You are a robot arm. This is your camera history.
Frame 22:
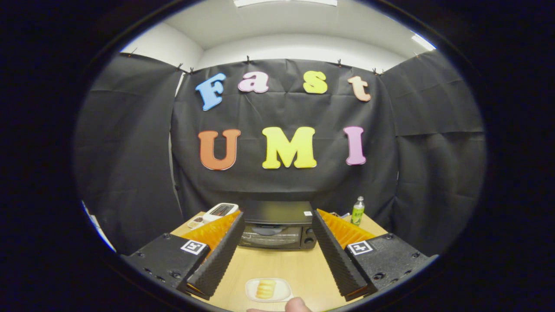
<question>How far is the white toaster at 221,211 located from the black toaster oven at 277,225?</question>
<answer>30.2cm.</answer>
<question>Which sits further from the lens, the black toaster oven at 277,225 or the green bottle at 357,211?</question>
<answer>The green bottle.</answer>
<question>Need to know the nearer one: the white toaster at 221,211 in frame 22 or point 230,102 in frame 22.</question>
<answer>The white toaster at 221,211 in frame 22.</answer>
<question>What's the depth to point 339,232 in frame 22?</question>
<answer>9.2cm.</answer>
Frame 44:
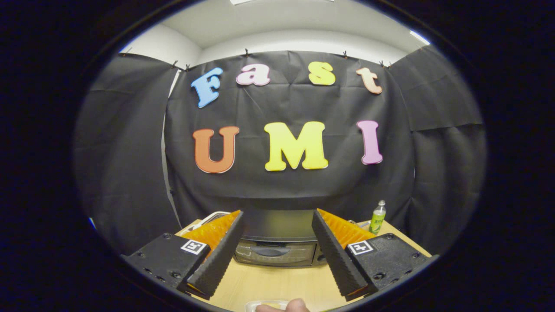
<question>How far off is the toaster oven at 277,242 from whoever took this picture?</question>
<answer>32.1cm.</answer>
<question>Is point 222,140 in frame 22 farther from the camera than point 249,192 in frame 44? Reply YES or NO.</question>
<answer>YES.</answer>
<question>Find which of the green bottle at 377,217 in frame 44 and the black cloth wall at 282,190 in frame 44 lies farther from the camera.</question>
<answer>The black cloth wall.</answer>
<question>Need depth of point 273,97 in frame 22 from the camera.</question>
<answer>89.4cm.</answer>
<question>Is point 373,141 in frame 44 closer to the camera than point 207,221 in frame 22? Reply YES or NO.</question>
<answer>NO.</answer>
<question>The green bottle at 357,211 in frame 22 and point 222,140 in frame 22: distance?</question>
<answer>95.7cm.</answer>
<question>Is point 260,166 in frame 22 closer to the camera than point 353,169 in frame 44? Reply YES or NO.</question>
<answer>NO.</answer>
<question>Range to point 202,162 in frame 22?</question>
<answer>84.8cm.</answer>
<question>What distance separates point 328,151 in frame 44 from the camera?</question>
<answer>76.8cm.</answer>
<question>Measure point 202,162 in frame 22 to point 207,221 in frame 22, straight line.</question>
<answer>51.6cm.</answer>
